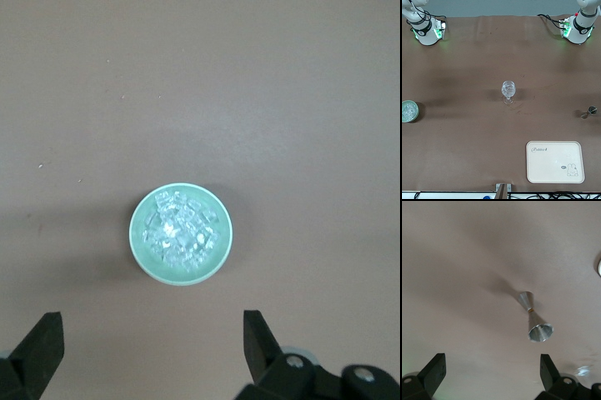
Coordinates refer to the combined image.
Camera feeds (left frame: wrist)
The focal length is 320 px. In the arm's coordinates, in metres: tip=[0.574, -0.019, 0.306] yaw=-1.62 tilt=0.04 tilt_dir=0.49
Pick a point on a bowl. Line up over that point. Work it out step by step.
Bowl: pixel (181, 236)
Spot straight below the gripper: (169, 228)
Offset right in the image ≈ 0.017 m
Offset up in the image ≈ -0.012 m
Image right, in the arm's axes = (cos(yaw), sin(yaw)) = (cos(-1.62), sin(-1.62)) = (-0.049, -0.999)
Image up, in the arm's axes = (-sin(yaw), cos(yaw)) = (0.999, -0.049)
Move = offset right × image right + offset up × image up = 0.017 × (-0.049, -0.999) + (-0.012) × (0.999, -0.049) = (-0.013, -0.016) m
Goal = tip + move = (0.574, -0.019) + (-0.013, -0.016) = (0.561, -0.035) m
Length of the move = √((-0.013)² + (-0.016)²) = 0.021 m
Lined up already (within 0.02 m)? 0.021 ≥ 0.02, so no
